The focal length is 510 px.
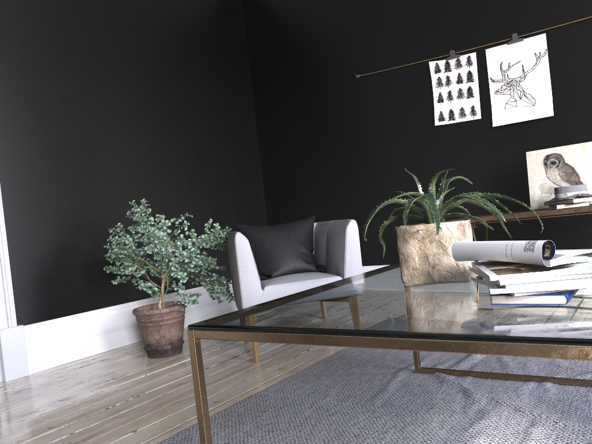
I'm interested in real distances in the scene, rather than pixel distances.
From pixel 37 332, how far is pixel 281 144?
3.04 m

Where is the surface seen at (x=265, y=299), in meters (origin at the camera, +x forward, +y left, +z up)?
(3.12, 0.19, -0.41)

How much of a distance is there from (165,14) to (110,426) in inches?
150

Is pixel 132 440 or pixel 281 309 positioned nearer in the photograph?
pixel 281 309

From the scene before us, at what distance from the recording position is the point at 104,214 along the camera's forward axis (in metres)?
4.06

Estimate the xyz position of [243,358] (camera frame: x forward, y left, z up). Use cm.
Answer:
(324, 33, -80)

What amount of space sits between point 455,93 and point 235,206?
7.80ft

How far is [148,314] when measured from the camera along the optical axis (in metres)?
3.43

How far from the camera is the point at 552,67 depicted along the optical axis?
3961 millimetres

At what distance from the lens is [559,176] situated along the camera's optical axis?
3716 millimetres

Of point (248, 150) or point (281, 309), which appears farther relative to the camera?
point (248, 150)

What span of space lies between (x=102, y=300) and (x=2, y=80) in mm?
1716

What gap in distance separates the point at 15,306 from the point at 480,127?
3.80 m

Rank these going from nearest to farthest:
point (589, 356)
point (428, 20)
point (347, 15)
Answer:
point (589, 356) < point (428, 20) < point (347, 15)

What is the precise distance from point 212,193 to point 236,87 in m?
1.26

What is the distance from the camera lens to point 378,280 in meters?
1.89

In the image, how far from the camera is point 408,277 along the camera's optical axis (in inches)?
64.1

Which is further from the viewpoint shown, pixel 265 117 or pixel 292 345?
pixel 265 117

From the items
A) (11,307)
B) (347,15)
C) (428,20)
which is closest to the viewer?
(11,307)

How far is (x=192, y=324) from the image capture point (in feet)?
4.53

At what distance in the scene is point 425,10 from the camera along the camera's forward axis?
4.50 metres

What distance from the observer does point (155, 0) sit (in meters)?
4.66

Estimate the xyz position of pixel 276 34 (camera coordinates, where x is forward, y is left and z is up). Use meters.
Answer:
(5.45, 0.21, 2.10)
